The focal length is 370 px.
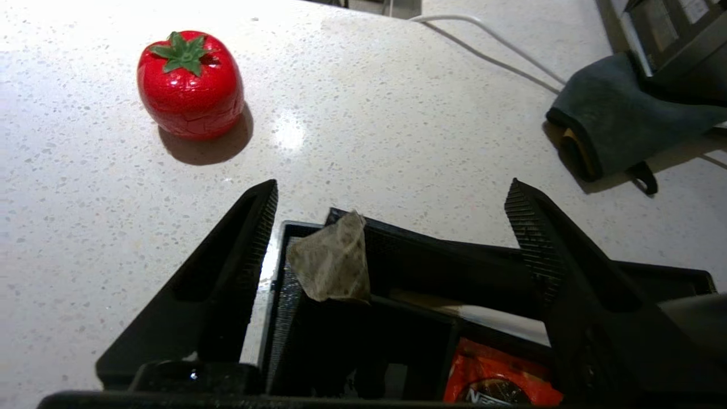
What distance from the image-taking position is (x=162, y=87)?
25.0 centimetres

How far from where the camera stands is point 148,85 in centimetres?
25.1

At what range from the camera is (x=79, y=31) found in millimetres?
331

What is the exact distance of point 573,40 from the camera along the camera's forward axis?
41.9cm

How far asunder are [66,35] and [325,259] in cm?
34.7

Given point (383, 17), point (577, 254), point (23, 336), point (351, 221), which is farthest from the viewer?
point (383, 17)

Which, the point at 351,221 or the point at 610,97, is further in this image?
the point at 610,97

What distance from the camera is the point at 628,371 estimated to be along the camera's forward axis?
65mm

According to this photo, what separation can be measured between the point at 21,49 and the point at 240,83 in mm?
206

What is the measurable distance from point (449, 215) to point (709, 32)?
25.3cm

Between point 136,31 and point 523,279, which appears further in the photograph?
point 136,31

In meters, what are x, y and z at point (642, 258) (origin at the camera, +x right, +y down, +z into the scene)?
(0.250, 0.048, 0.320)

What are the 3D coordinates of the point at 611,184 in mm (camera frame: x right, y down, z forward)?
(239, -20, 346)

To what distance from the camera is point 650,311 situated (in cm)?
7.5

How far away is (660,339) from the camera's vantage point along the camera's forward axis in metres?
0.069

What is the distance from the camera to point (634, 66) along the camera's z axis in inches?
14.02

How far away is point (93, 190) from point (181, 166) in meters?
0.063

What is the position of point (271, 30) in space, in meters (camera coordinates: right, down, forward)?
(-0.093, -0.175, 0.364)

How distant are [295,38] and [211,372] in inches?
14.33

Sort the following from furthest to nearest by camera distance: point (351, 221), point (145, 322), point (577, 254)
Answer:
point (351, 221) > point (577, 254) > point (145, 322)

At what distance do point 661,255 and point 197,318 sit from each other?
15.58 inches

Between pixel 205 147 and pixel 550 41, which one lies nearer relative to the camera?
pixel 205 147

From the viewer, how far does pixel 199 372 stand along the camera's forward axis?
0.198 feet
